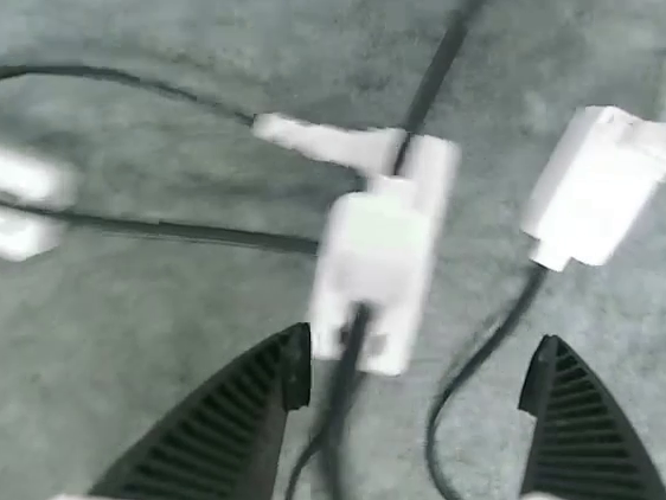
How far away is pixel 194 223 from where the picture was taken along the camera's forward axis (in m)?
0.19

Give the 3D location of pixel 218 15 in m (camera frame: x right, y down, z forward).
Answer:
(-0.037, -0.076, 0.176)

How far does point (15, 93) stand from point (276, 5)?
3.50 inches

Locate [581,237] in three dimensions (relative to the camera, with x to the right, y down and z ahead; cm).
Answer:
(8.5, -0.4, 18.0)

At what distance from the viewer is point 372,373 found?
0.21 meters

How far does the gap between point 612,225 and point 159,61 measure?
0.16m

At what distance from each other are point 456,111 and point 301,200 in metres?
0.06

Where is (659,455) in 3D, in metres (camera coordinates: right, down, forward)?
(0.144, 0.091, 0.229)

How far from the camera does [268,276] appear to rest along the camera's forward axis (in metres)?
0.20

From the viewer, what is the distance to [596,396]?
3.85 inches

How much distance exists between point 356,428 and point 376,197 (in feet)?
0.34

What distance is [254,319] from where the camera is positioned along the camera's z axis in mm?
203

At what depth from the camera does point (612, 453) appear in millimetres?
85

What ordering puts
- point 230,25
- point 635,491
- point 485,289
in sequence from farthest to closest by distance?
1. point 485,289
2. point 230,25
3. point 635,491

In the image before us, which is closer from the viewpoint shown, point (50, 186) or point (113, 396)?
point (50, 186)

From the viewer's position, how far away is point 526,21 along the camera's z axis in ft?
0.60

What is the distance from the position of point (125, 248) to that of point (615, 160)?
168 mm

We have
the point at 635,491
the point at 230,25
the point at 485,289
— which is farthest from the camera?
the point at 485,289

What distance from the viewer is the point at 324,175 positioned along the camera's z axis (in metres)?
0.19

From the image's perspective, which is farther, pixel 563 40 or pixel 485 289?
pixel 485 289

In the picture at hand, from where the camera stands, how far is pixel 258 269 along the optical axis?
0.20m

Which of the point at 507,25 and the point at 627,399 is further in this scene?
the point at 627,399

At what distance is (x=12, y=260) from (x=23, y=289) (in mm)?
11
